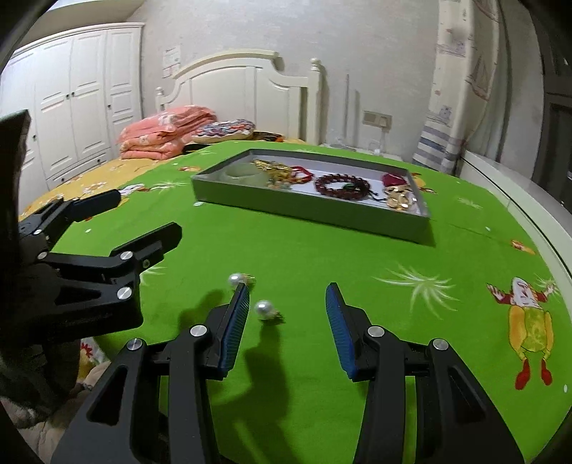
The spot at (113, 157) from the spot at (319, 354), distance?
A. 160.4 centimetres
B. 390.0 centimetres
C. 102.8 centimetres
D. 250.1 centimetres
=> D. 250.1 centimetres
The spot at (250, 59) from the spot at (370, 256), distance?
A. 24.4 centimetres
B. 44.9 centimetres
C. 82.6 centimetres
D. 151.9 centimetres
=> D. 151.9 centimetres
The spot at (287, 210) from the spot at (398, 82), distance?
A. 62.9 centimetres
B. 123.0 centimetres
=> B. 123.0 centimetres
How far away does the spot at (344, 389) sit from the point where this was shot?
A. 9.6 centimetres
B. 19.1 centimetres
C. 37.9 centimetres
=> A. 9.6 centimetres
